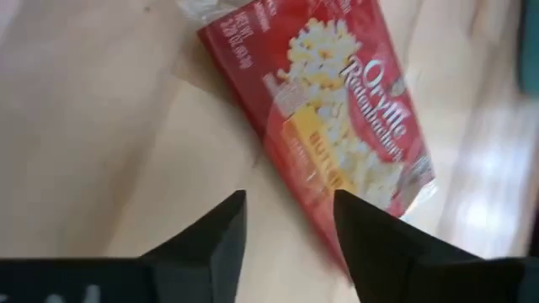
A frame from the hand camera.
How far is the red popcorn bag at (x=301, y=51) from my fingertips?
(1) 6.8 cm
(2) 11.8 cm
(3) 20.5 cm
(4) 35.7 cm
(1) 6.8 cm
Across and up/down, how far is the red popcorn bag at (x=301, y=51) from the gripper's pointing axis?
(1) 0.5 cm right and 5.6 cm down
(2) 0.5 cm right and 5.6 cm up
(2) 0.5 cm right and 5.6 cm up
